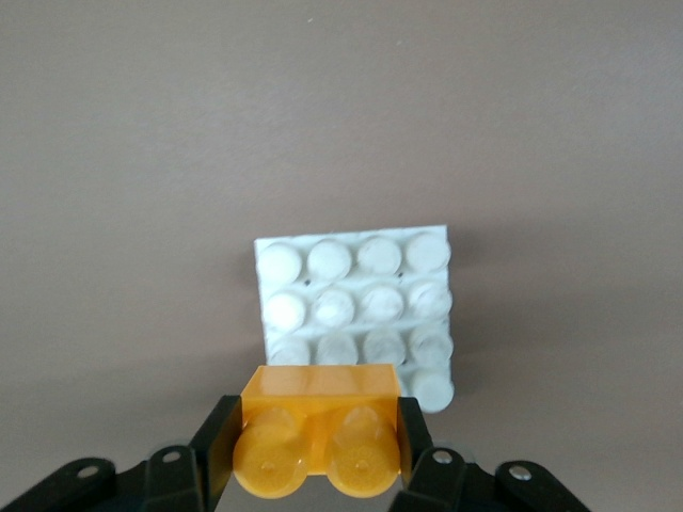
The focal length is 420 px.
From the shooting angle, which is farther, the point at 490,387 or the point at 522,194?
the point at 490,387

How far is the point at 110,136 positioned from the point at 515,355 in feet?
1.03

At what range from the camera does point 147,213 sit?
0.27m

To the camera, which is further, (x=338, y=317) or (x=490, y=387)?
(x=490, y=387)

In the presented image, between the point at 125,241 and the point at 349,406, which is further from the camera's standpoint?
the point at 125,241

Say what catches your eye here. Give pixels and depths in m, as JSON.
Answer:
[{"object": "yellow block", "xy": [318, 432], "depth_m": 0.149}]

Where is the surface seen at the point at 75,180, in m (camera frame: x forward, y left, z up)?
(0.264, 0.173, 0.051)

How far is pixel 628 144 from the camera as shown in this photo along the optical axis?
28.1 centimetres

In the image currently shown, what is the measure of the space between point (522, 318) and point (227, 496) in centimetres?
25.4

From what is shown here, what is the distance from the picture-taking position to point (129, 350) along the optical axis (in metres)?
0.28

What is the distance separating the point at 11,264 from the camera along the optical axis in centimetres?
27.0

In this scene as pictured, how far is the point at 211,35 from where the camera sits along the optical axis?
0.26 m

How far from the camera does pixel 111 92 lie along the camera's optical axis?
0.841 feet

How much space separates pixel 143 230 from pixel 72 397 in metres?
0.13

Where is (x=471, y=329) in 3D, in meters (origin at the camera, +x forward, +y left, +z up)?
(0.298, -0.091, -0.049)

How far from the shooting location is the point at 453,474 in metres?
0.11

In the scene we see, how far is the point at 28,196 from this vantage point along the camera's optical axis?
0.864ft

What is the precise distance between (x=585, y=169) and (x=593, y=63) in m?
0.07
